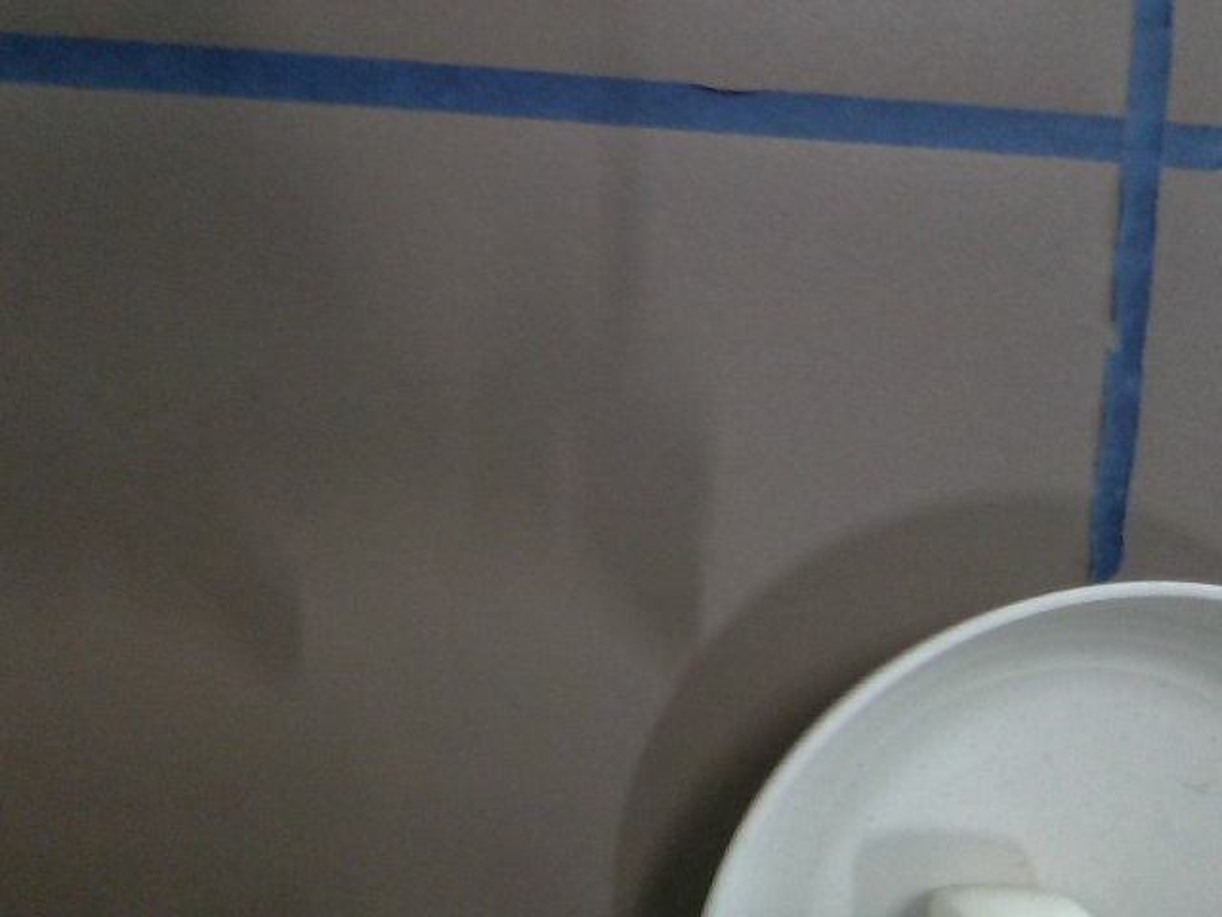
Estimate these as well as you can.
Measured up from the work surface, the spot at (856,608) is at 0.000m.
